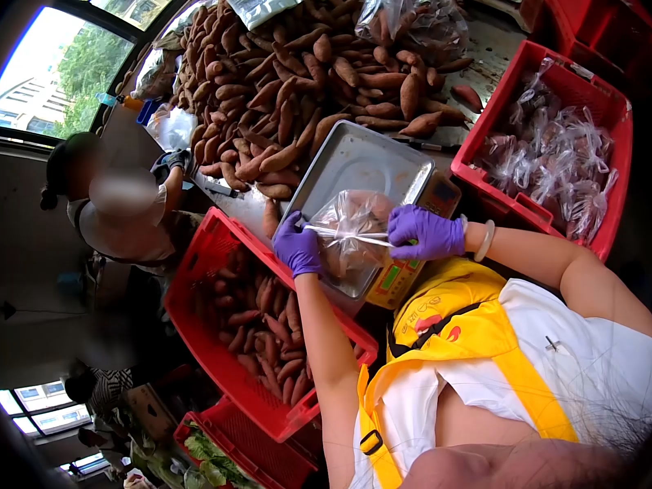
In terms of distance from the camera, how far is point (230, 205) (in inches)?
31.32

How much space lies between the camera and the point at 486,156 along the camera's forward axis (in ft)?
1.654

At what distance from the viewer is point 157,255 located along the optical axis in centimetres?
78.5

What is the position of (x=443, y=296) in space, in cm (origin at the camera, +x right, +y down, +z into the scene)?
(19.7, 8.9, 38.2)

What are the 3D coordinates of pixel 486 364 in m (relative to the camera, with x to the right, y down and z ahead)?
(0.138, 0.106, 0.167)

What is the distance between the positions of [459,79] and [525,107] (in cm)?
24.5

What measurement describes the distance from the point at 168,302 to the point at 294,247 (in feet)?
1.945

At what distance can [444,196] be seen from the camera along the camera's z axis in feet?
1.656

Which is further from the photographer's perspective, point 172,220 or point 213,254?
point 172,220

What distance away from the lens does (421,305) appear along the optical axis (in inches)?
15.74

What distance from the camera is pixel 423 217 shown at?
366mm

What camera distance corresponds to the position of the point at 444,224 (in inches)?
14.07

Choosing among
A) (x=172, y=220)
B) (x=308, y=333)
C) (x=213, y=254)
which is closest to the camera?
(x=308, y=333)

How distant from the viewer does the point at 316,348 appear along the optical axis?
1.318ft

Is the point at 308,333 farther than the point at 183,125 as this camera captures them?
No

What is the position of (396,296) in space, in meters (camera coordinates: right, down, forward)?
(0.160, 0.119, 0.551)

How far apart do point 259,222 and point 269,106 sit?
34.8cm

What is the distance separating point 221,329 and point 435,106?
97.8cm

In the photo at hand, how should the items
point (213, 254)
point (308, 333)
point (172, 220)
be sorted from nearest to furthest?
point (308, 333)
point (213, 254)
point (172, 220)

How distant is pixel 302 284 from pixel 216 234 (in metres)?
0.442

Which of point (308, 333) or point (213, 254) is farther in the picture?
point (213, 254)

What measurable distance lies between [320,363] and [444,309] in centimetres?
22.3

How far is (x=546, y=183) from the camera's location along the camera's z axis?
0.408 m
